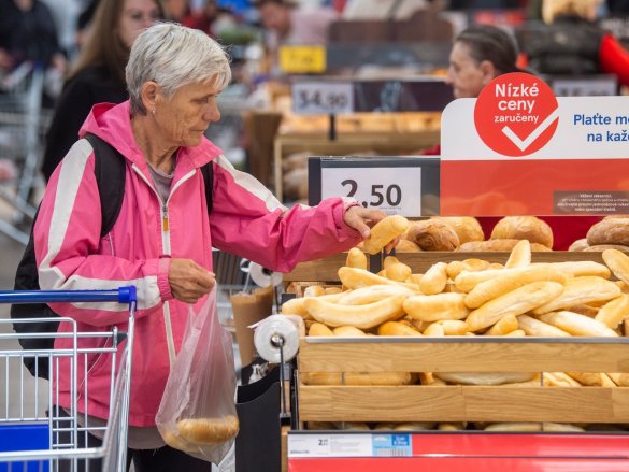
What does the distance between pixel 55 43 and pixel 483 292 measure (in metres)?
16.5

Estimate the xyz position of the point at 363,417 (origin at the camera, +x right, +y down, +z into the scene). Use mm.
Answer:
(102, 374, 3714)

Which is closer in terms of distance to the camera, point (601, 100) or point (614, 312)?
point (614, 312)

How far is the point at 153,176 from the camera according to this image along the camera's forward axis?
463 centimetres

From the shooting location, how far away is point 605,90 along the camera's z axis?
1150 centimetres

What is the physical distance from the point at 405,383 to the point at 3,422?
994 millimetres

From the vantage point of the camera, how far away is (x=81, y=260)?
429 cm

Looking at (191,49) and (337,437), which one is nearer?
(337,437)

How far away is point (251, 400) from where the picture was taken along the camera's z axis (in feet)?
14.3

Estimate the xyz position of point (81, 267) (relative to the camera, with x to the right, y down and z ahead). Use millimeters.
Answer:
(-552, 74, 4272)

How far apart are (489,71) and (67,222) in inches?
128

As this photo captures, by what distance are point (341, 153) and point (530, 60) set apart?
11.2 ft

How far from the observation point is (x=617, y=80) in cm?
1179

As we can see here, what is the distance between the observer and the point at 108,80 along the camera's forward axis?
7097 millimetres

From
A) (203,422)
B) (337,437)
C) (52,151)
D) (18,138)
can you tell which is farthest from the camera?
(18,138)

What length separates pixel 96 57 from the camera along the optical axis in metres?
7.23

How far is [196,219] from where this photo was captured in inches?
182

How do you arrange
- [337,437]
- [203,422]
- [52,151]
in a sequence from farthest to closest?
[52,151] → [203,422] → [337,437]

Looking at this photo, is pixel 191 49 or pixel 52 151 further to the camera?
pixel 52 151

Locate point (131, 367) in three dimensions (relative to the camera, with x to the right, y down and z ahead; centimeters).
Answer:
(-44, 32, 436)

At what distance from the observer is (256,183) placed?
495 cm

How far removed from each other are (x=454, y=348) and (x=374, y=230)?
0.94 m

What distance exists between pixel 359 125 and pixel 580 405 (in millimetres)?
7934
